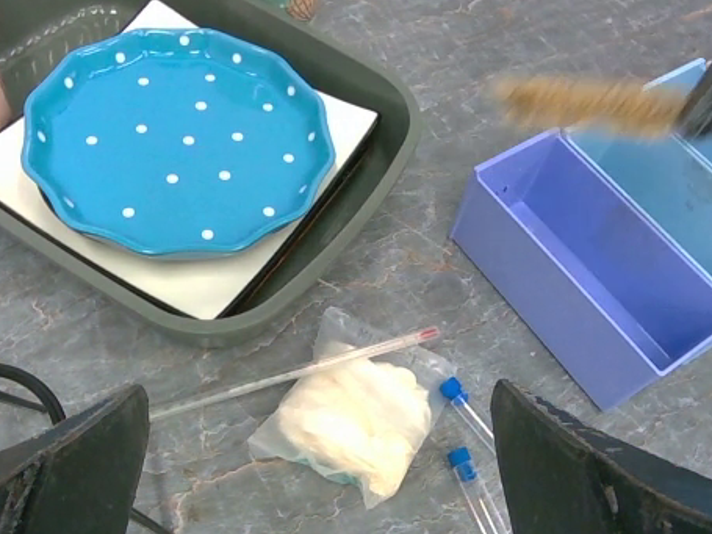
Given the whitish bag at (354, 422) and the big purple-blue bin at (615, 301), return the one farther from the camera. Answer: the big purple-blue bin
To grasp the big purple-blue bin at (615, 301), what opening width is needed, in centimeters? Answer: 9.7 cm
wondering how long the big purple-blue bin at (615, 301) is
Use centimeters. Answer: 18.9 cm
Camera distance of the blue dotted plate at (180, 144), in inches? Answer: 16.1 in
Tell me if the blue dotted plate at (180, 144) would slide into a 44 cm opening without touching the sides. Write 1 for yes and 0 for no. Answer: 1
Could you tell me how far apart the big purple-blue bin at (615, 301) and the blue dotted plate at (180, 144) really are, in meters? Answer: 0.323 m
